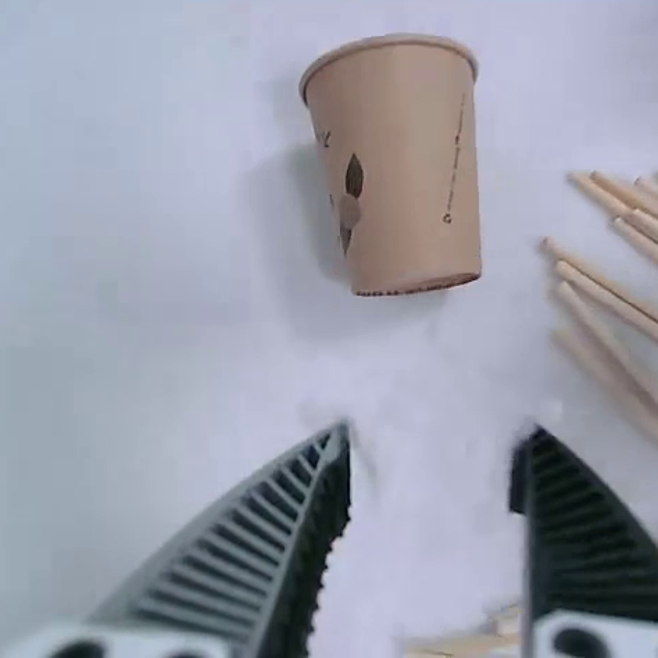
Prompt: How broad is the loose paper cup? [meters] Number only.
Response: 0.056

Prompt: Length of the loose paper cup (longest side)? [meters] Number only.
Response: 0.087

